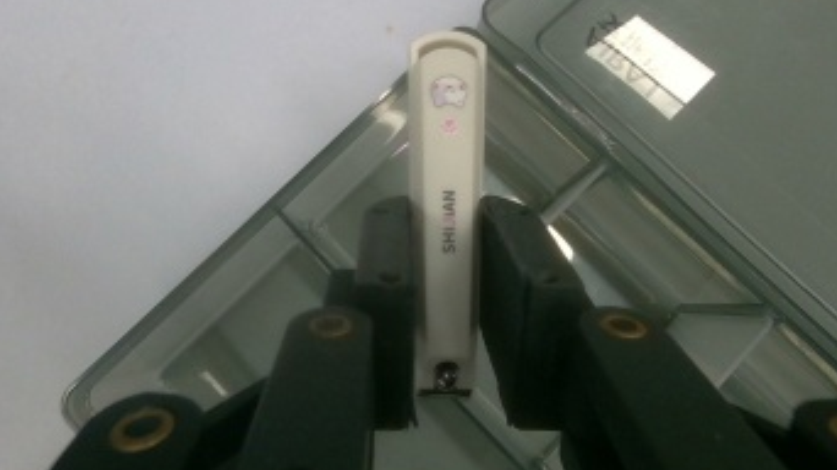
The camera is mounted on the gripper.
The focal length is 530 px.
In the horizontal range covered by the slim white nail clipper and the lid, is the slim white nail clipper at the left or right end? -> left
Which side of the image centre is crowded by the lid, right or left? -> right
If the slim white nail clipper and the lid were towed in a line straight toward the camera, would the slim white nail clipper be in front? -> yes
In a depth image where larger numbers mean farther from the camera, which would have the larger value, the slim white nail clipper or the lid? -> the lid
